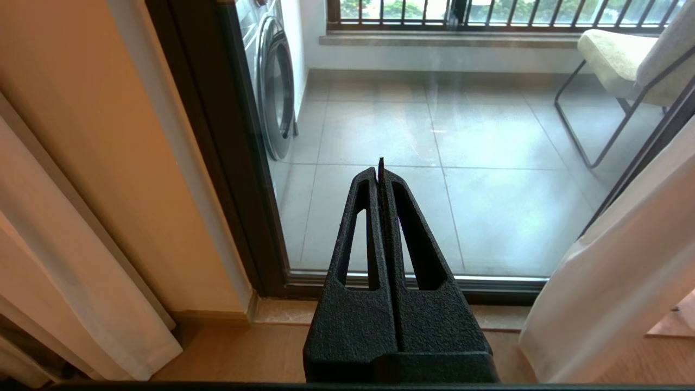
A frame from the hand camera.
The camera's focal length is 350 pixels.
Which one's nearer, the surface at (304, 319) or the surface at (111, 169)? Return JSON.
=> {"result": "surface at (111, 169)"}
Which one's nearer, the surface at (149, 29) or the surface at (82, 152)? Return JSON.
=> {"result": "surface at (149, 29)"}
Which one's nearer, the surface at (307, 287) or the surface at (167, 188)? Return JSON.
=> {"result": "surface at (167, 188)"}
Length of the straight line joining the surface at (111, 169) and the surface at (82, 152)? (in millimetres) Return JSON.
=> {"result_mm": 51}
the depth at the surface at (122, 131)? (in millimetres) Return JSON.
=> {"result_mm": 591}
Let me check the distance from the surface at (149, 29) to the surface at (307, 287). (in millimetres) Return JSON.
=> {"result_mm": 868}
